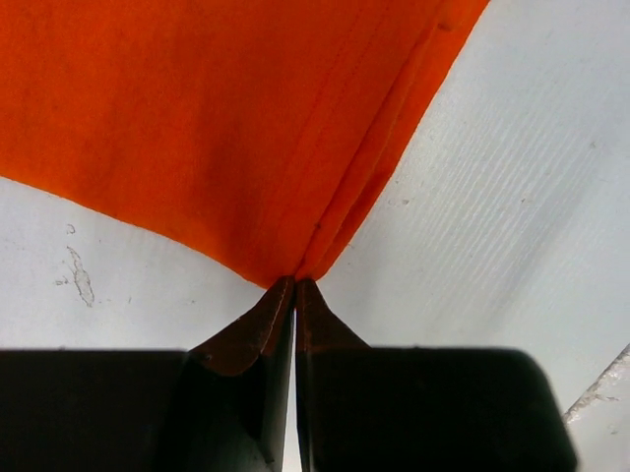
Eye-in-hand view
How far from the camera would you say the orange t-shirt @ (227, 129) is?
Its depth is about 13.9 centimeters.

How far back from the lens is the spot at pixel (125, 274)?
16.0 centimeters from the camera.

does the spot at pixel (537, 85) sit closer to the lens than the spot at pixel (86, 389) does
no

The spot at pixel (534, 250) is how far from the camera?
Its depth is about 18.2 centimeters.

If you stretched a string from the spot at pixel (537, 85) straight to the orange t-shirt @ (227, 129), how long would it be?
About 12.0 centimeters, straight-line.

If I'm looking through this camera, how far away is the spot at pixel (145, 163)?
Around 13.8 centimeters.

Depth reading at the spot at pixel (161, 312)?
Roughly 17.0 centimeters.

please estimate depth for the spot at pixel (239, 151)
Estimated at 14.3 centimeters.

